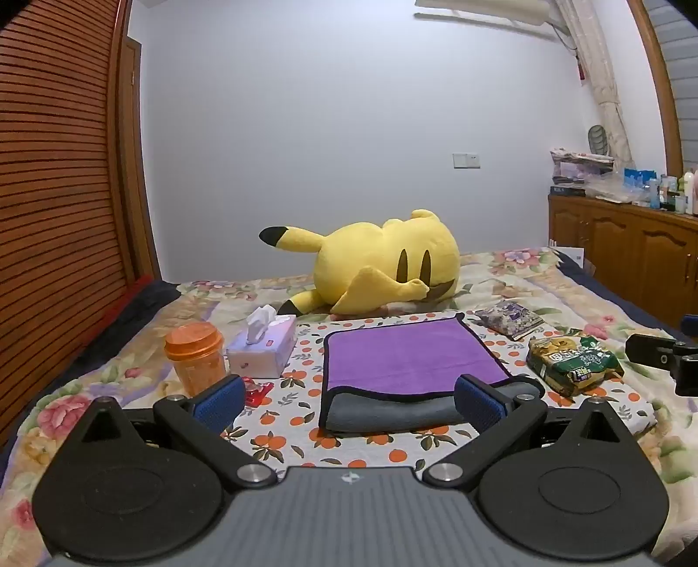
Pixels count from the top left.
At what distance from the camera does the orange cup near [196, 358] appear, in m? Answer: 0.358m.
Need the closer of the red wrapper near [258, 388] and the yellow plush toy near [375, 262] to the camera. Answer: The red wrapper.
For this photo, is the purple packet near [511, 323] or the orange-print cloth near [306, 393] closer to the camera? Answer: The orange-print cloth.
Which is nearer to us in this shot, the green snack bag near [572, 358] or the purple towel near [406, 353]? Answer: The green snack bag.
